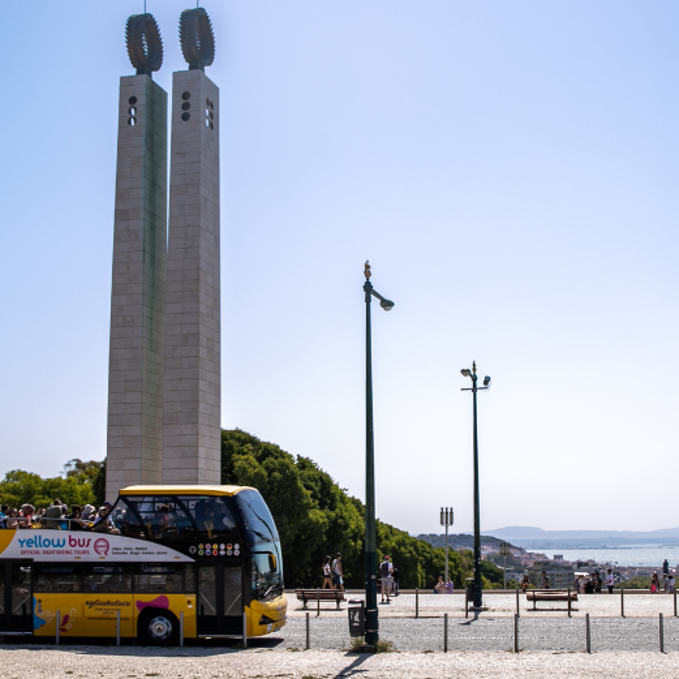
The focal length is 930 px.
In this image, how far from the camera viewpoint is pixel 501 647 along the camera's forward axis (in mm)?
18926

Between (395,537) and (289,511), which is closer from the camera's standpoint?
(289,511)

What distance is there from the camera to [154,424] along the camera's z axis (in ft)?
141

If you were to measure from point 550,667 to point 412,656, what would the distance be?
9.03ft

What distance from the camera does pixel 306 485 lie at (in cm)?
5887

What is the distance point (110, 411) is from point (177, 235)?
860 cm

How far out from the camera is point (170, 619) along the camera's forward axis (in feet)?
64.7

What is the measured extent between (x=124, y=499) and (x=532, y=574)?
46461 mm

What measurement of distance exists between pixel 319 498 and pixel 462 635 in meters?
39.7

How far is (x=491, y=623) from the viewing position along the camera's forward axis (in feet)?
78.8

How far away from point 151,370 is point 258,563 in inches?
971

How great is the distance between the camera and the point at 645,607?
30111 millimetres

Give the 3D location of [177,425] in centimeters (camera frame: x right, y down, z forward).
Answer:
(-720, 383, 4129)

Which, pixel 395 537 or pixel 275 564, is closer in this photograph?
pixel 275 564

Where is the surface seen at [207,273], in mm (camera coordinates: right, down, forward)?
(-6096, -3076, 42940)

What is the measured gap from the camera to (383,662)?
53.7ft

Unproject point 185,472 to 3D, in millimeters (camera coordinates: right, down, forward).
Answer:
(-6640, 5739, 40019)

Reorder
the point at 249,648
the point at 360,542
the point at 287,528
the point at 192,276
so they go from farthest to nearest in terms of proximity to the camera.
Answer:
the point at 360,542 → the point at 287,528 → the point at 192,276 → the point at 249,648

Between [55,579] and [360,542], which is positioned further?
[360,542]

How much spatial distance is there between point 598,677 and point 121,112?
36502 millimetres

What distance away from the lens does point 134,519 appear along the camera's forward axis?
20.0 metres

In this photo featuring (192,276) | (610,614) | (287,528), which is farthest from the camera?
(287,528)

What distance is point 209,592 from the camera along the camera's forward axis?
19579 mm
